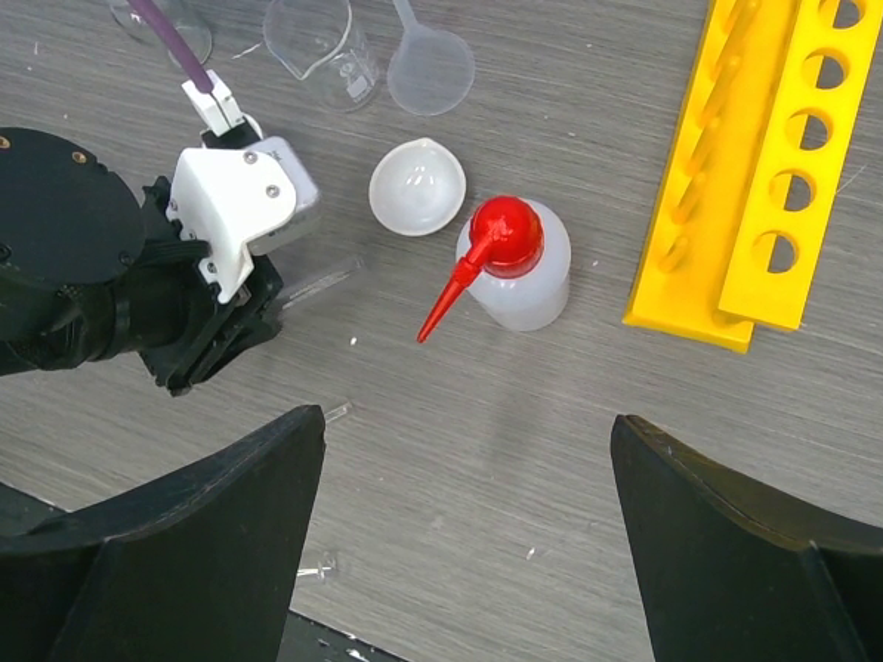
Which way, right or left, should the yellow holed rack near (762, 163) be shifted to be centred horizontally in the image?
A) left B) right

A)

To land on the dish near (417, 188), should the funnel move up or down on screen?
A) up B) down

B)

Judging by the image, which way, down or up, should the yellow holed rack near (762, 163) go to reach the red-capped squeeze bottle?
A) up B) down

B)

Relative to the camera, is the funnel closer or farther than the red-capped squeeze bottle?
A) farther B) closer

A)

The funnel must be brought in line with the gripper. Does it move left or right in the image?
A) left B) right

B)

The dish near (417, 188) doesn't move. Which way, right or left, does the yellow holed rack near (762, 163) need to travel in the image to reach it?
A) left B) right

A)

Which side of the gripper jaws is the red-capped squeeze bottle on in the image, right or left?
A) right B) left

A)

